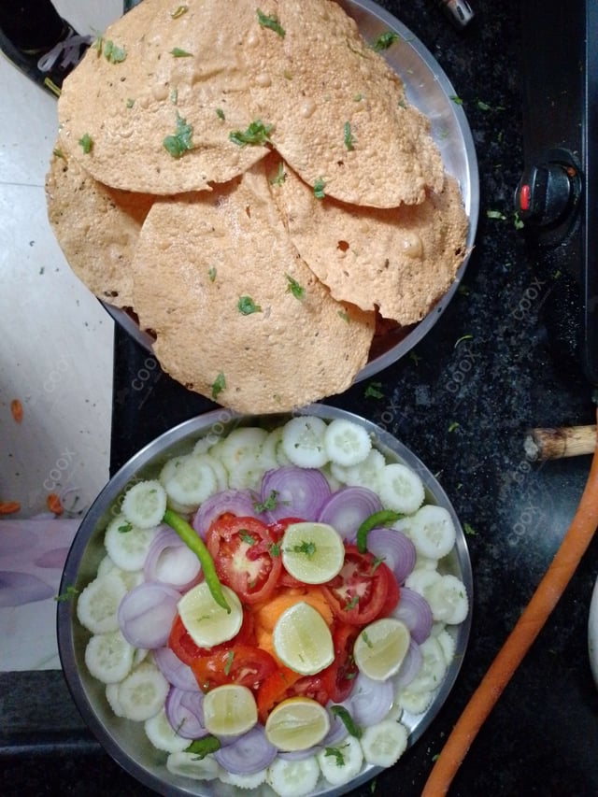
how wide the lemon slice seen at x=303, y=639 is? 0.042 m
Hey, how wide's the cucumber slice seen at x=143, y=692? 0.043 m
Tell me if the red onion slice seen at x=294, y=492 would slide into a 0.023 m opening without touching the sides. no
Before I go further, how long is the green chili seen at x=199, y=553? 0.085 m
